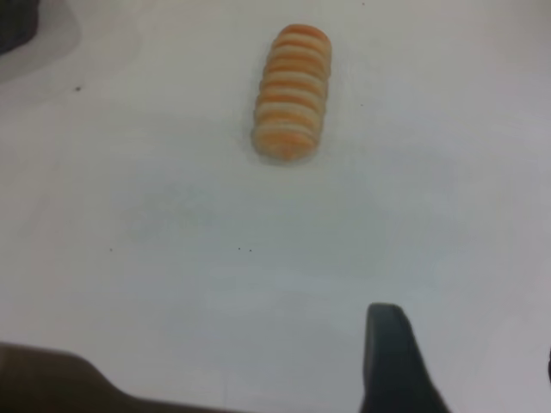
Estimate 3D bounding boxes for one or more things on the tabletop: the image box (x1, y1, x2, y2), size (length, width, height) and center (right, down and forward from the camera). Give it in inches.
1. orange bread roll: [253, 24, 331, 161], [5.3, 2.3, 1.7], [0.7, -4.1, 19.2] in

